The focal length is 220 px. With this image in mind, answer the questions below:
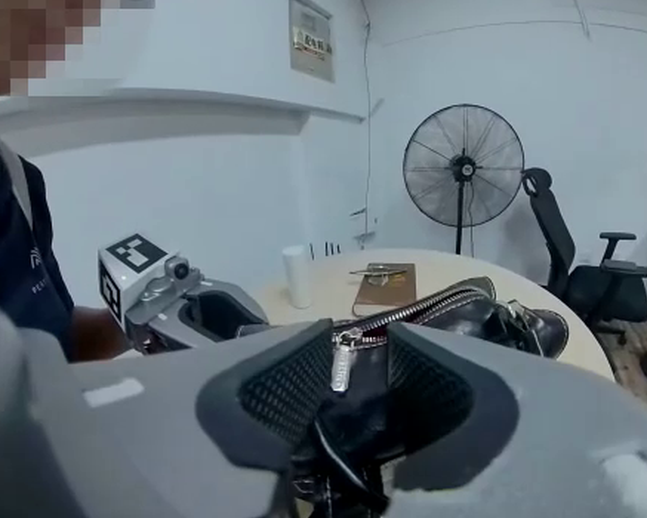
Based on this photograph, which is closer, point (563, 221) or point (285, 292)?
point (285, 292)

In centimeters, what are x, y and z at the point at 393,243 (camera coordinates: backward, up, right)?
(-195.9, 13.1, 62.7)

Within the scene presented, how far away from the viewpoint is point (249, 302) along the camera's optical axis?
0.253 metres

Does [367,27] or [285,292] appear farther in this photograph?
[367,27]

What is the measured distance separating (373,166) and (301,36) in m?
1.140

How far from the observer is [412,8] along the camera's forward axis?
3.169 feet

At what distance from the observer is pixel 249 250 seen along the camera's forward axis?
1.234 metres

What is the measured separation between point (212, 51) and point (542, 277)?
2555mm

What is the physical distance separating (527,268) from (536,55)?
1.621 metres

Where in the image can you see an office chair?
(584, 273)

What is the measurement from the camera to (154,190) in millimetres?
816

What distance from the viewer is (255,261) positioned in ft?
4.188

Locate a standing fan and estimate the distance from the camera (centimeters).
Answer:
(464,169), 105.8 centimeters

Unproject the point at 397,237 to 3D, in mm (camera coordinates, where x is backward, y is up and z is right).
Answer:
(-1911, 180, 656)

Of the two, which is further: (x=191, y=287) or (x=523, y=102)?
(x=523, y=102)

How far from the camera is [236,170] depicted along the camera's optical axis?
1068 millimetres

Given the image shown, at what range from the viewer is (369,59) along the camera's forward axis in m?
1.365

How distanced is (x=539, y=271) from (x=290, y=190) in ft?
6.547

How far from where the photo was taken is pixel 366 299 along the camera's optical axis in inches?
22.90
